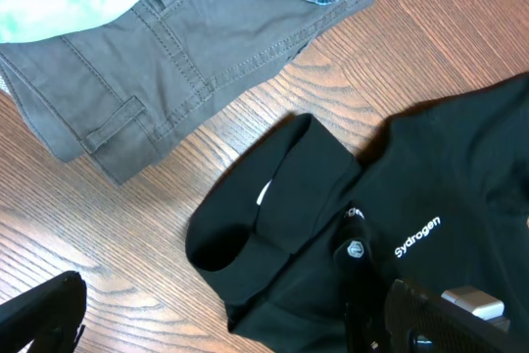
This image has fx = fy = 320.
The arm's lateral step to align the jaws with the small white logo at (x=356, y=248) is 10.8 cm to the right.
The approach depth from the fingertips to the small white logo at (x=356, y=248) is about 16.3 cm.
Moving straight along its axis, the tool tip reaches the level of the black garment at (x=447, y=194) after 23.0 cm.
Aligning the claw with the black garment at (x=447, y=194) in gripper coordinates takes 22.7 cm to the right and 9.5 cm down.
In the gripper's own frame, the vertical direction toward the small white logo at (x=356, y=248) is down.
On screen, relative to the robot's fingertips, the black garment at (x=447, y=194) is higher.
